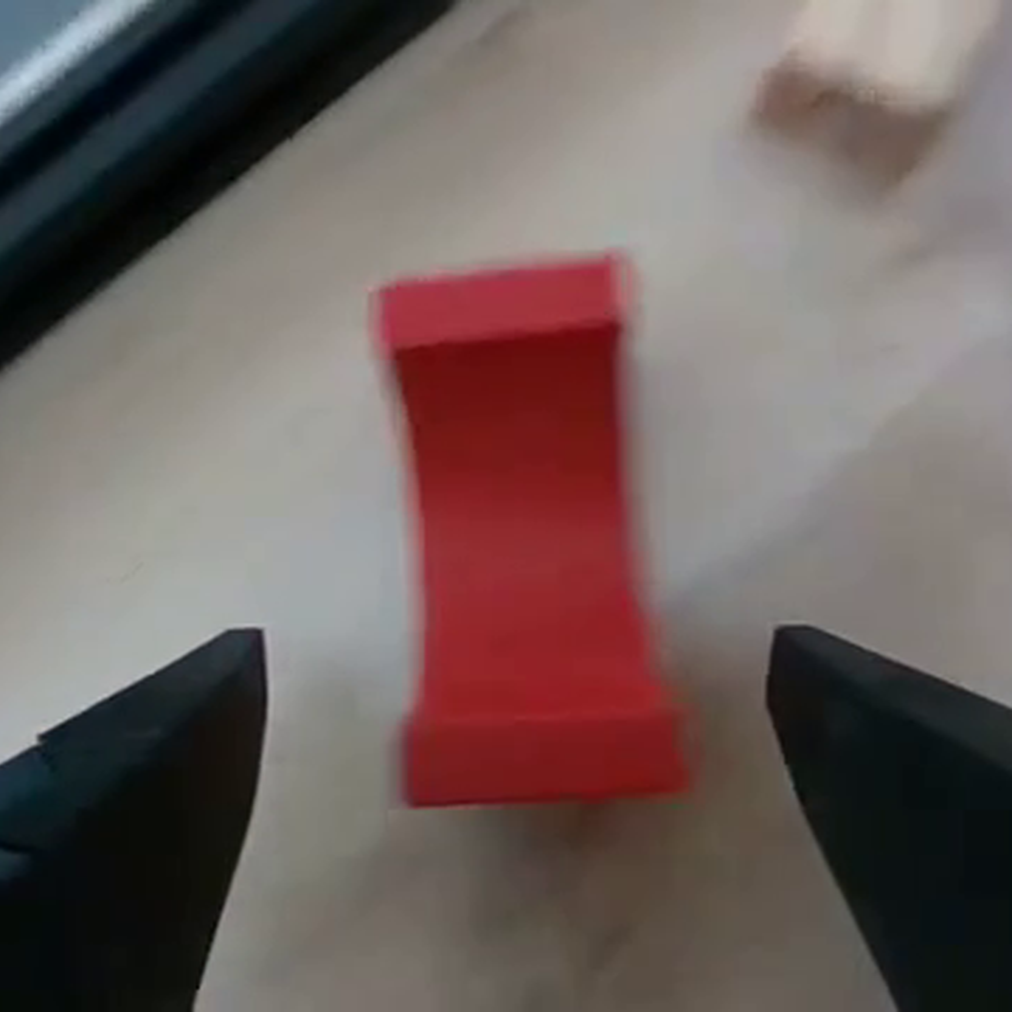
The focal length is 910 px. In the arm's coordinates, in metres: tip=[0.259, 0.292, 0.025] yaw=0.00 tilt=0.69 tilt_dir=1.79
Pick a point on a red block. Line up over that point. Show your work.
Red block: at (541, 726)
Where the gripper would land: (517, 674)
Gap right in the image ≈ 0.003 m
Gap up in the image ≈ -0.007 m
Image right, in the arm's axes = (cos(yaw), sin(yaw)) = (cos(0.00), sin(0.00)) = (1.000, 0.000)
Image up, in the arm's axes = (-sin(yaw), cos(yaw)) = (0.000, 1.000)
Move = gap right · image right + gap up · image up = 0.003 · (1.000, 0.000) + (-0.007) · (0.000, 1.000) = (0.003, -0.007) m
Target = tip + move = (0.259, 0.292) + (0.003, -0.007) = (0.262, 0.285) m
Distance to move = √(0.003² + (-0.007)²) = 0.008 m
Lined up before the move (within 0.02 m)? 0.008 < 0.02, so yes
